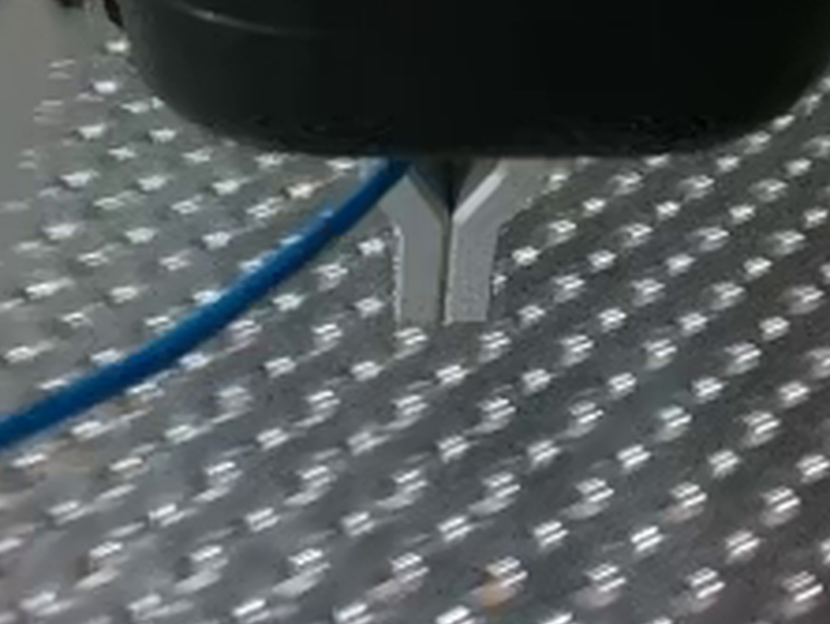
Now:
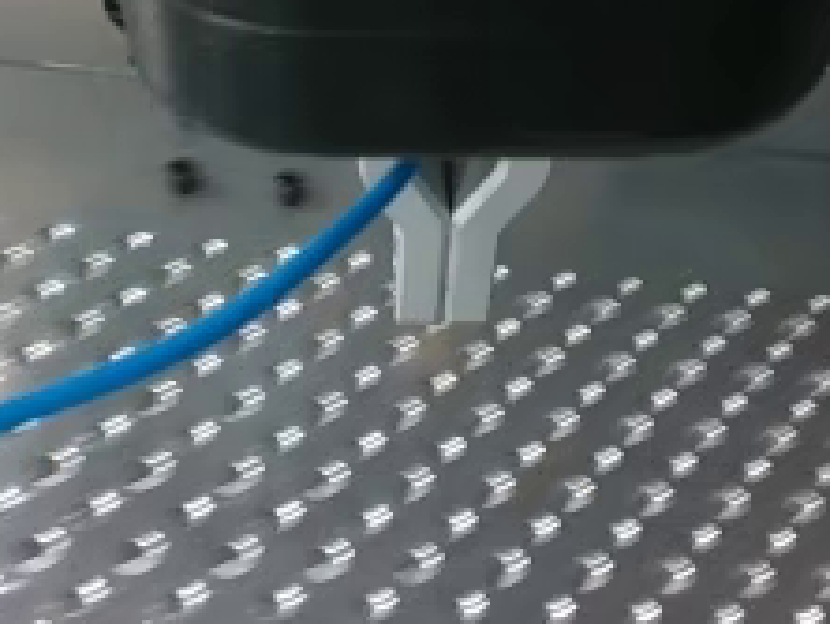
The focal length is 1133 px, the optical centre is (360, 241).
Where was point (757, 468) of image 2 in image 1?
out of view
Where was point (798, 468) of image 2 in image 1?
out of view
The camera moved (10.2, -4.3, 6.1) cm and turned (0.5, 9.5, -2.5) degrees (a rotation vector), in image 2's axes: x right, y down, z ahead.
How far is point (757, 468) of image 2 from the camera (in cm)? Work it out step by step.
Same point in image 1: out of view, so can't triangulate
Depth ≈ 28.9 cm
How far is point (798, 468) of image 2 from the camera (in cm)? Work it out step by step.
Same point in image 1: out of view, so can't triangulate
Depth ≈ 29.0 cm
